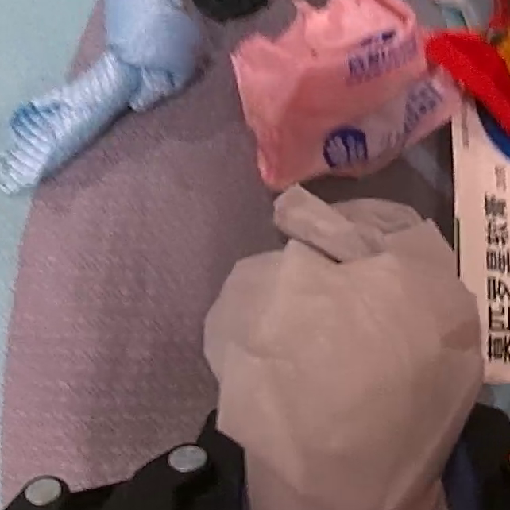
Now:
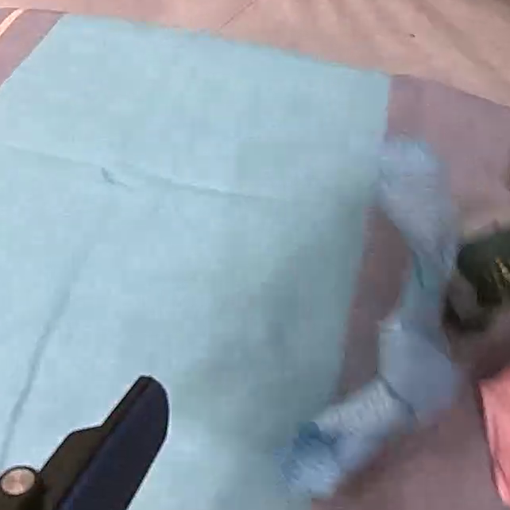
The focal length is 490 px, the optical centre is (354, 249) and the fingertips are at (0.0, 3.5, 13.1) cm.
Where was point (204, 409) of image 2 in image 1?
out of view
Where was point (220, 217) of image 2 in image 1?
out of view
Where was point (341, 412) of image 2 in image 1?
[63, 90]
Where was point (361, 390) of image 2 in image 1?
[89, 68]
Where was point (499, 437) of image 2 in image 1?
[248, 96]
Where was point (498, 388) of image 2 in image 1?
[250, 48]
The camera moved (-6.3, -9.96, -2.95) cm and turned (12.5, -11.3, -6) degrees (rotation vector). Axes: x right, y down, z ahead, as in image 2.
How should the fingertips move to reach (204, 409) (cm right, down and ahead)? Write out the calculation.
Same point in image 1: out of view, so can't triangulate
Depth by eye ≈ 19.2 cm
Right of the camera ≈ -6.3 cm
Down from the camera ≈ 6.8 cm
From the fingertips = (right, down, depth) - fingertips = (-6.3, 6.8, 19.2) - (0.0, 3.5, 13.1) = (-6.3, 3.3, 6.1) cm
Is that point where the fingertips would close? no
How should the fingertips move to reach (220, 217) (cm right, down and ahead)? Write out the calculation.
Same point in image 1: out of view, so can't triangulate
Depth by eye ≈ 24.1 cm
Right of the camera ≈ -6.8 cm
Down from the camera ≈ -1.6 cm
From the fingertips = (right, down, depth) - fingertips = (-6.8, -1.6, 24.1) - (0.0, 3.5, 13.1) = (-6.8, -5.1, 11.0) cm
Is that point where the fingertips would close? no
